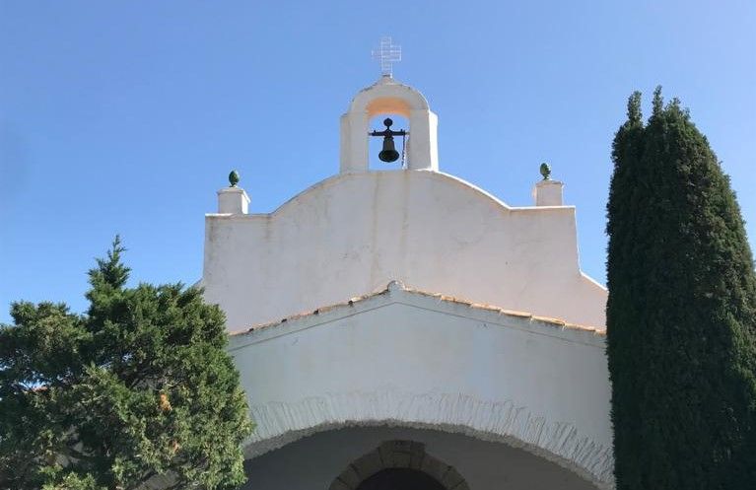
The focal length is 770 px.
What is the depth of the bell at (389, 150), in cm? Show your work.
Edges: (389, 136), (389, 162)
Real size ≈ 35.2 cm
Size in pixels = 162 − 136 = 26 px
Depth = focal length × real size / size in pixels = 770 × 35.2 / 26 = 1042.5 cm
